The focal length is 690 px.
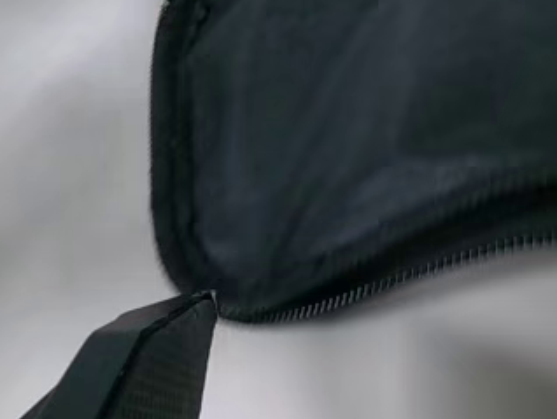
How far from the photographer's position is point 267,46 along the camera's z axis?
191mm

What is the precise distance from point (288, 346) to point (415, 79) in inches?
2.49

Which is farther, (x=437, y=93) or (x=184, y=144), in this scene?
(x=184, y=144)

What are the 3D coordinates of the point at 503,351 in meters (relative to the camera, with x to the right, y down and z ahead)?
(0.038, 0.024, 0.113)

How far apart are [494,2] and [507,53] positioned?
16 mm

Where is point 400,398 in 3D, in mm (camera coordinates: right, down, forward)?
(22, 34, 119)

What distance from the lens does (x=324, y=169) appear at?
15.4 cm

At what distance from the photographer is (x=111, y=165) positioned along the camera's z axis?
21.3 cm

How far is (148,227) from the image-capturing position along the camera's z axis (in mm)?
191

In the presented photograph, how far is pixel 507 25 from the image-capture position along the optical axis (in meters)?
0.141

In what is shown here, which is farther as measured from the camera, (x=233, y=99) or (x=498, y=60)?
(x=233, y=99)

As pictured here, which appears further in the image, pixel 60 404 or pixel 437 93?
pixel 437 93

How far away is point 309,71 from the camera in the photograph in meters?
0.176

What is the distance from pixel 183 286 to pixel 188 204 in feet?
0.084

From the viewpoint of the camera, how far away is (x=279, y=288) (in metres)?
0.146

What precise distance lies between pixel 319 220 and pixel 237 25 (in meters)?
0.081

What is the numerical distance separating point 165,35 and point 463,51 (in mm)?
101

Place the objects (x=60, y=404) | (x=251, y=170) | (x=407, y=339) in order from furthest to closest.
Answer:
(x=251, y=170)
(x=407, y=339)
(x=60, y=404)

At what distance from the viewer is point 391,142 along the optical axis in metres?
0.144

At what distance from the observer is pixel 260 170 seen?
0.556 feet

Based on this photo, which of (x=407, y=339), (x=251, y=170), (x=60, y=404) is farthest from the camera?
(x=251, y=170)

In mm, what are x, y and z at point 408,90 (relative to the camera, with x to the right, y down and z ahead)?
(28, -26, 149)

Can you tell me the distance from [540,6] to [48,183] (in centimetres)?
15.8
